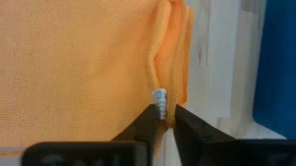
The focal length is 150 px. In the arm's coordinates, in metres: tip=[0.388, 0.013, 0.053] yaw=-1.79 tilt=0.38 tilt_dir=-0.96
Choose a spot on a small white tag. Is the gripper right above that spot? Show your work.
Small white tag: at (160, 102)
Where the gripper would land: (162, 109)
Gap right in the image: about -0.002 m
Gap up in the image: about 0.006 m
Image right, in the arm's axes = (cos(yaw), sin(yaw)) = (cos(-1.79), sin(-1.79)) = (-0.217, -0.976)
Image up, in the arm's axes = (-sin(yaw), cos(yaw)) = (0.976, -0.217)
Move = gap right * image right + gap up * image up = -0.002 * (-0.217, -0.976) + 0.006 * (0.976, -0.217) = (0.006, 0.001) m
New position = tip + move = (0.388, 0.013) + (0.006, 0.001) = (0.394, 0.014) m
Distance to move = sqrt(0.006^2 + 0.001^2) = 0.006 m
Lined up (within 0.02 m)? 0.006 < 0.02, so yes
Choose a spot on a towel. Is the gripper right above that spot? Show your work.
Towel: at (84, 60)
Where the gripper would land: (162, 109)
Gap right in the image: about -0.060 m
Gap up in the image: about 0.038 m
Image right, in the arm's axes = (cos(yaw), sin(yaw)) = (cos(-1.79), sin(-1.79)) = (-0.217, -0.976)
Image up, in the arm's axes = (-sin(yaw), cos(yaw)) = (0.976, -0.217)
Move = gap right * image right + gap up * image up = -0.060 * (-0.217, -0.976) + 0.038 * (0.976, -0.217) = (0.050, 0.050) m
New position = tip + move = (0.388, 0.013) + (0.050, 0.050) = (0.438, 0.063) m
Distance to move = sqrt(0.050^2 + 0.050^2) = 0.071 m
Lined up (within 0.02 m)? 0.071 >= 0.02, so no
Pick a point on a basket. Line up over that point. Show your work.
Basket: at (277, 65)
Where the gripper would land: (162, 109)
Gap right in the image: about 0.174 m
Gap up in the image: about 0.036 m
Image right, in the arm's axes = (cos(yaw), sin(yaw)) = (cos(-1.79), sin(-1.79)) = (-0.217, -0.976)
Image up, in the arm's axes = (-sin(yaw), cos(yaw)) = (0.976, -0.217)
Move = gap right * image right + gap up * image up = 0.174 * (-0.217, -0.976) + 0.036 * (0.976, -0.217) = (-0.003, -0.178) m
New position = tip + move = (0.388, 0.013) + (-0.003, -0.178) = (0.385, -0.165) m
Distance to move = sqrt((-0.003)^2 + (-0.178)^2) = 0.178 m
Lined up already (within 0.02 m)? 0.178 >= 0.02, so no
